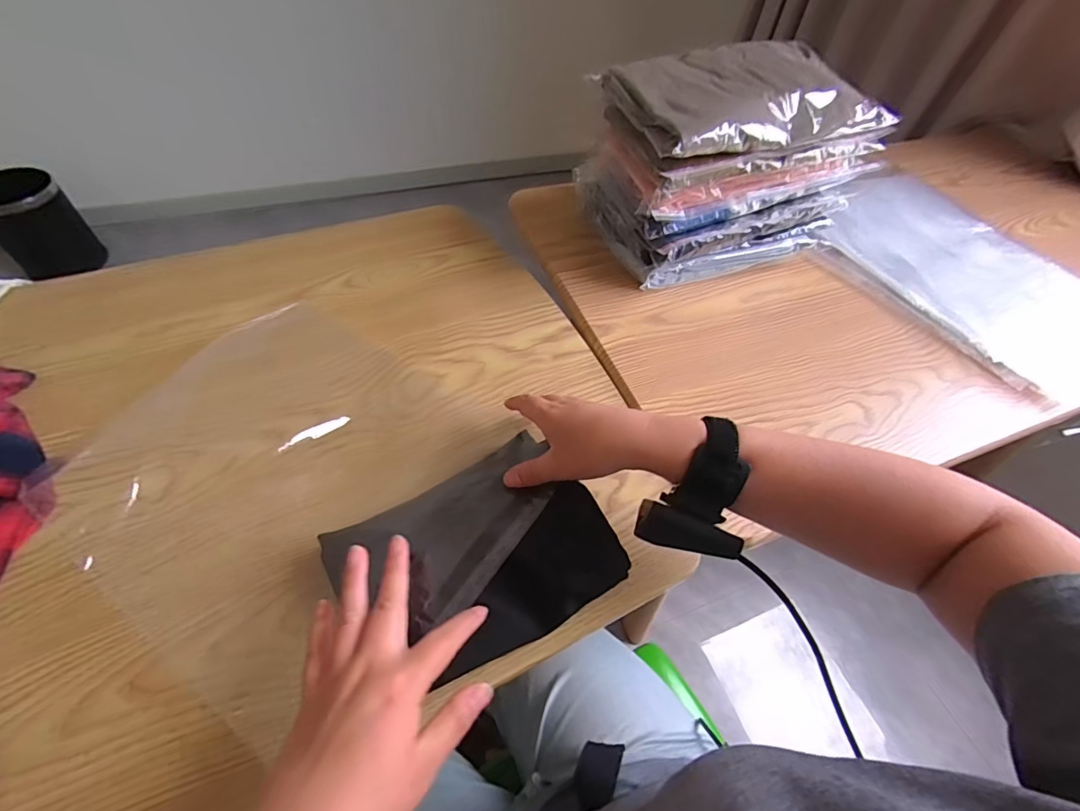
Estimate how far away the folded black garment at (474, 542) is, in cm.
36.4
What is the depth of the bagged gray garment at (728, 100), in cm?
52.4
